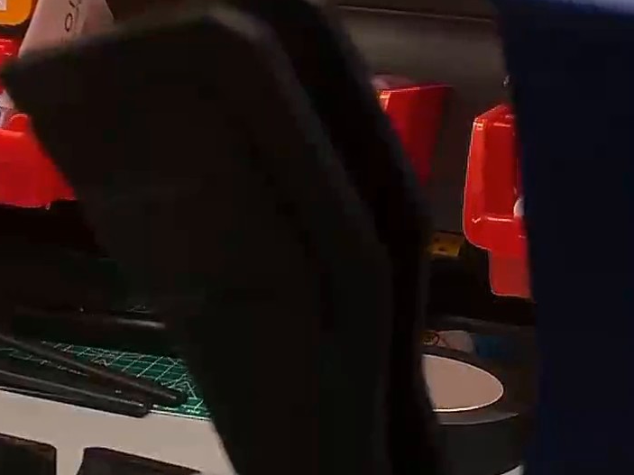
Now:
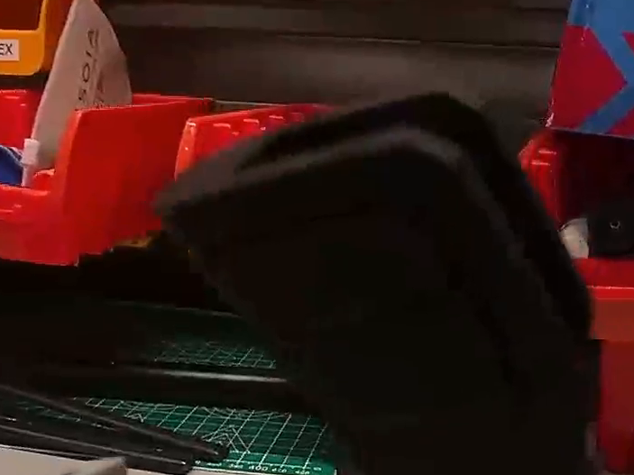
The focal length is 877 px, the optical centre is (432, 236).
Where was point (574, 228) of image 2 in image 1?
hidden
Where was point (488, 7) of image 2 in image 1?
out of view
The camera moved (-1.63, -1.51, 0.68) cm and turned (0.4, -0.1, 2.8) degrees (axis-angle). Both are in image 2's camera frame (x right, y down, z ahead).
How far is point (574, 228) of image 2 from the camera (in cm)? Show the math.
Match in image 1: hidden, so can't triangulate
Depth ≈ 35.1 cm
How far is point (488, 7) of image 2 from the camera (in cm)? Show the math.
Match in image 1: out of view, so can't triangulate
Depth ≈ 50.9 cm
